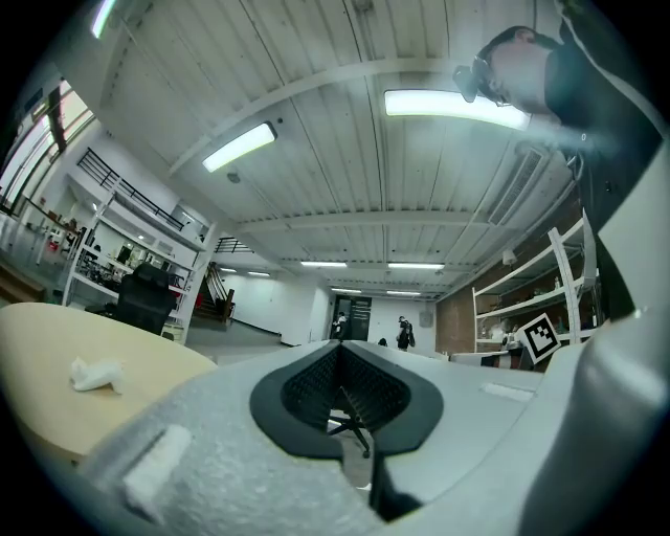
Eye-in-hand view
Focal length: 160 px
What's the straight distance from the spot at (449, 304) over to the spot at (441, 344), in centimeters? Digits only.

160.2

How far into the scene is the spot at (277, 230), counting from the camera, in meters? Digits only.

3.552

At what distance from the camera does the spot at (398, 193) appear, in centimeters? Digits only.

207.4

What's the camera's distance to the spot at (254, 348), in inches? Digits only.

150.7

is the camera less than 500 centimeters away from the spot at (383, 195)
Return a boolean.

True

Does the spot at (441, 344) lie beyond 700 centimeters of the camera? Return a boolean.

False

